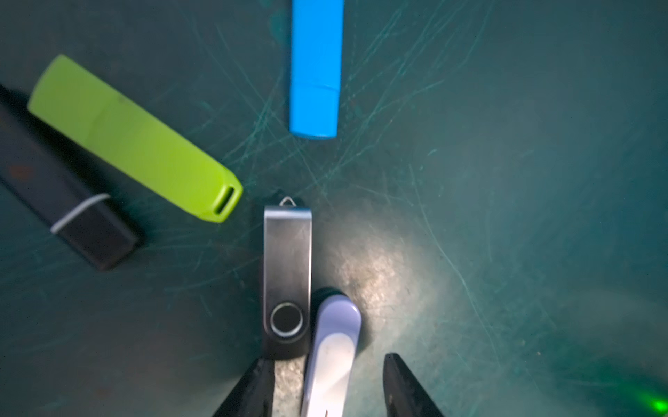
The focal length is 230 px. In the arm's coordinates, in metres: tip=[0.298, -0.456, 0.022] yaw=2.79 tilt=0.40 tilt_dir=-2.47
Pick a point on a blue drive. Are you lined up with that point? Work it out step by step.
Blue drive: pixel (316, 15)
Spot straight below the gripper: (331, 350)
Offset right in the picture: about -0.006 m
Offset up in the picture: about 0.114 m
Picture right, in the arm's axes = (cos(yaw), sin(yaw)) = (cos(2.79), sin(2.79)) = (-0.939, 0.344)
Picture up, in the arm's axes = (-sin(yaw), cos(yaw)) = (-0.344, -0.939)
Move = offset right * picture right + offset up * picture up = -0.006 * (-0.939, 0.344) + 0.114 * (-0.344, -0.939) = (-0.034, -0.109) m
Goal = tip + move = (0.298, -0.456) + (-0.034, -0.109) = (0.264, -0.565) m
Distance to move = sqrt((-0.034)^2 + (-0.109)^2) = 0.114 m
Lined up (within 0.02 m)? 0.114 >= 0.02, so no
